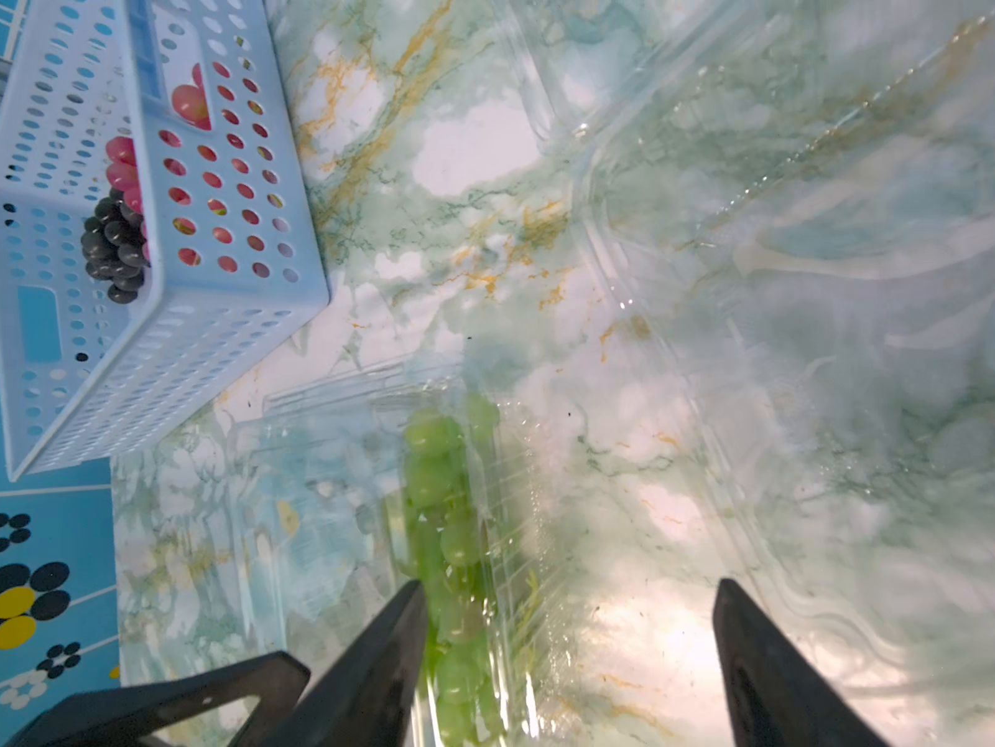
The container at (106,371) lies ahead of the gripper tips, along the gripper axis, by 0.136 m.
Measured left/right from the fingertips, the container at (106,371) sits 0.248 m to the left.
